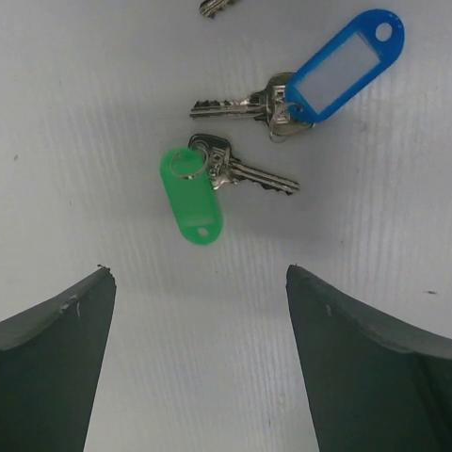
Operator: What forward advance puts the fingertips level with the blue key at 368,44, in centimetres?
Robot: ~6.2 centimetres
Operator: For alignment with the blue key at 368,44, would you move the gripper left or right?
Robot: right
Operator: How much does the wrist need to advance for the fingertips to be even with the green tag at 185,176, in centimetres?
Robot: ~4.8 centimetres
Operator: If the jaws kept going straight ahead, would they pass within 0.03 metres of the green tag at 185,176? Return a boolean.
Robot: true
